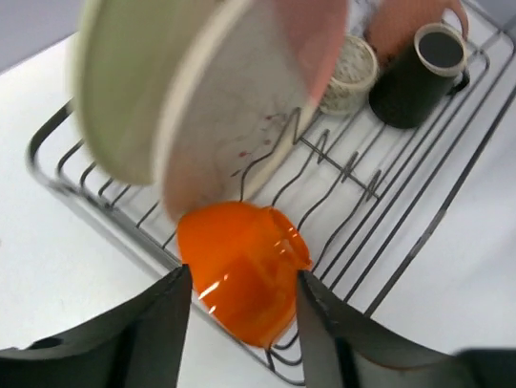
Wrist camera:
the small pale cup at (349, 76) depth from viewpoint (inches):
13.8
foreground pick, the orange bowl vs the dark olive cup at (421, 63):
orange bowl
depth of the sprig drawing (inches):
11.7
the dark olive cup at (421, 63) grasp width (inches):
2.2
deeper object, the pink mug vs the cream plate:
pink mug
